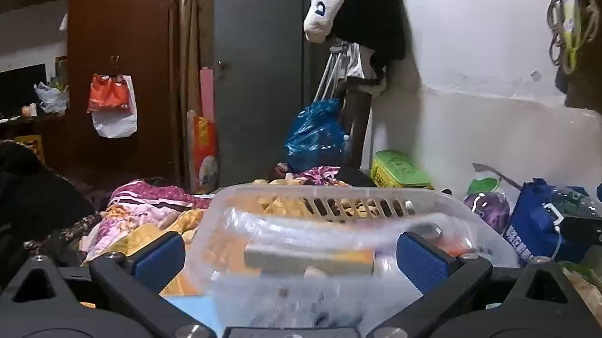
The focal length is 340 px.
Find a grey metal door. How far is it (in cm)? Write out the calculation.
Location: (259, 65)
Edges: (214, 66), (302, 66)
Span in pixels = 302 − 214 = 88 px
Physical span ≈ 72.5 cm
Distance = focal length × physical span ÷ span in pixels = 340 × 72.5 ÷ 88 = 280.1 cm
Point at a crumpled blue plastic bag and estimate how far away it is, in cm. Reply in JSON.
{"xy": [317, 132], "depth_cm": 168.1}
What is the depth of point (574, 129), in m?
0.642
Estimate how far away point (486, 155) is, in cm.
98.0
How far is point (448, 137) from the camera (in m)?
1.156
